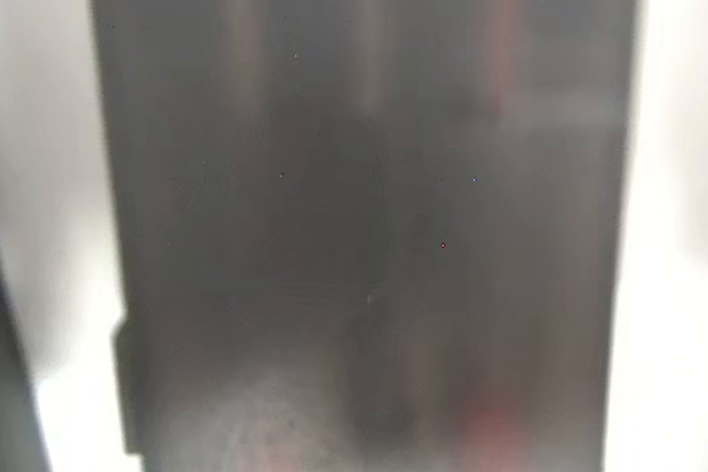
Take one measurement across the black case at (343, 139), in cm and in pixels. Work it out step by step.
Physical span: about 8.6 cm
Opposite edges: (107, 139), (627, 139)
Span in the image = 627 - 107 = 520 px
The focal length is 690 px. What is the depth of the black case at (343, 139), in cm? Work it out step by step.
Depth = focal length * physical span / span in the image = 690 * 8.6 / 520 = 11.4 cm
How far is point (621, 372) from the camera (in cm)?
12.9
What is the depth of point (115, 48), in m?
0.109
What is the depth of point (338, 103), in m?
0.114
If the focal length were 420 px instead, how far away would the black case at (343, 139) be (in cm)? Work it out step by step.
Depth = focal length * physical span / span in the image = 420 * 8.6 / 520 = 6.9 cm
